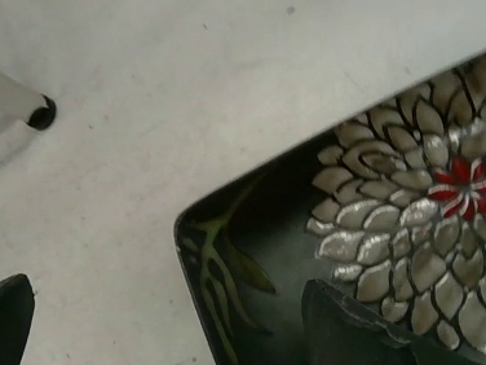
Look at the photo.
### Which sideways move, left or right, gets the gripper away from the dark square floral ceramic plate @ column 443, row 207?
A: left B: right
A

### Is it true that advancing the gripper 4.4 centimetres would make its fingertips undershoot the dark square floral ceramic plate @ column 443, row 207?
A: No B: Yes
B

